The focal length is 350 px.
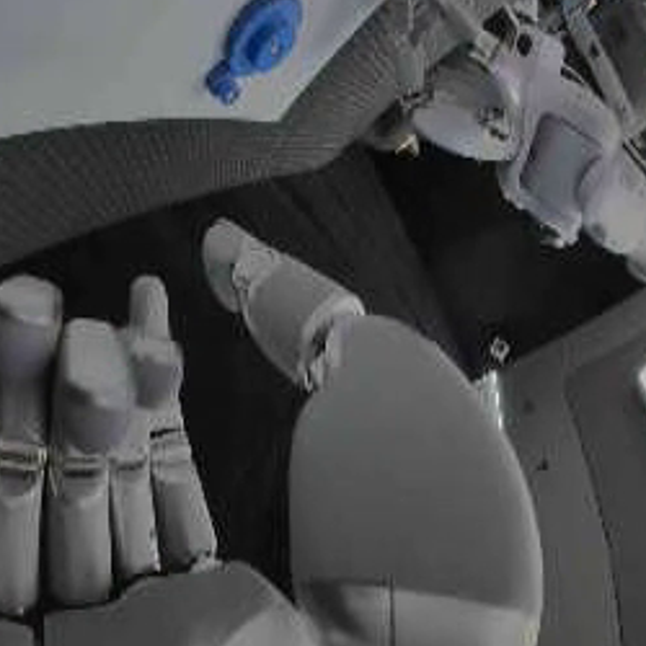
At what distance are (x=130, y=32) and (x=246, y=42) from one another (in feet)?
0.280

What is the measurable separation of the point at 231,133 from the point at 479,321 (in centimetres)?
509.6

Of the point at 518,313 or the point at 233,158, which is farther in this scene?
the point at 518,313

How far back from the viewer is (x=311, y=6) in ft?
0.770

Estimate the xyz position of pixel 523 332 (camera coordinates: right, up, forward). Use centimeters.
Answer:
(285.1, -4.6, 468.4)

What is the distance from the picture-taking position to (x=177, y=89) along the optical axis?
0.203 meters

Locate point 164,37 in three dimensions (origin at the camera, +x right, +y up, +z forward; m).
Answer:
(-0.076, 0.128, 0.154)

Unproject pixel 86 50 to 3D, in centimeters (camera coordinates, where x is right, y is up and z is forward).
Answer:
(-10.0, 10.7, 11.9)

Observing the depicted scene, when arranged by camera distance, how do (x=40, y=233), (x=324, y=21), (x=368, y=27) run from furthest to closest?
1. (x=368, y=27)
2. (x=324, y=21)
3. (x=40, y=233)

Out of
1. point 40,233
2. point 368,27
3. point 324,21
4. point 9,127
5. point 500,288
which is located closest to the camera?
point 9,127

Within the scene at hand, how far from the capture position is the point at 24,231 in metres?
0.176

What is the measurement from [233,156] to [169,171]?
109mm

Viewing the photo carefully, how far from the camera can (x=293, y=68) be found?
305mm

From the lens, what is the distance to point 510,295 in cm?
460.2

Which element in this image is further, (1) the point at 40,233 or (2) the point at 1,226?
(1) the point at 40,233

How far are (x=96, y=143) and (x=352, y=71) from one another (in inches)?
13.79

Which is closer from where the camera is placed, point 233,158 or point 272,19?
point 272,19

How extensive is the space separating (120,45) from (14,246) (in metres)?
0.142

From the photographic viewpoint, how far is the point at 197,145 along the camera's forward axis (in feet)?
0.979

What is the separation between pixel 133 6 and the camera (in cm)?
12.2

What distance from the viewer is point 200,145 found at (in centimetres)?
30.1

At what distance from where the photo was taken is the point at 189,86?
0.211 meters

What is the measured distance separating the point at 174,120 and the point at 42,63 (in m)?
0.135
